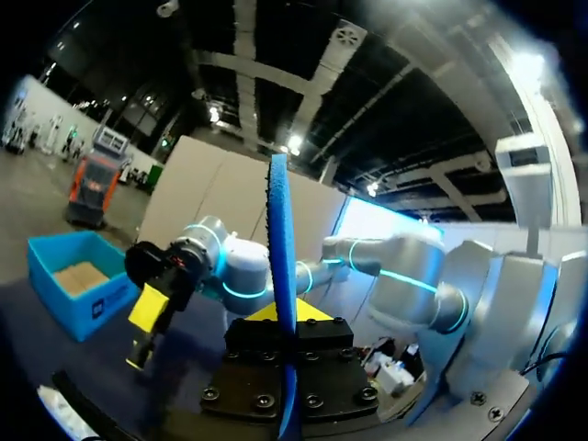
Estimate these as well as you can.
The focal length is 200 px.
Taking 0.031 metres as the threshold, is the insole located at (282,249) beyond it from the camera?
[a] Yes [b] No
a
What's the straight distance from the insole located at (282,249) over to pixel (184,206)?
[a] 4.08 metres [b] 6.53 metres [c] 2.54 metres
c
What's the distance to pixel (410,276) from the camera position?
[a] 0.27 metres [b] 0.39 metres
a
